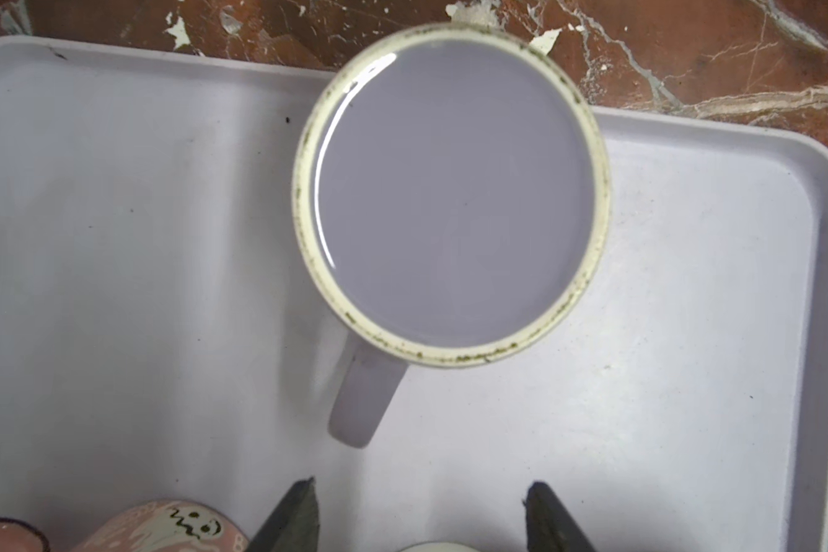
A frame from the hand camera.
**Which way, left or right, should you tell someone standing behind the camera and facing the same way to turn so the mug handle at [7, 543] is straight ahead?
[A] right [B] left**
B

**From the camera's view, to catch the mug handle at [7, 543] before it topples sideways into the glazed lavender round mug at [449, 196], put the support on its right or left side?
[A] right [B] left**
A

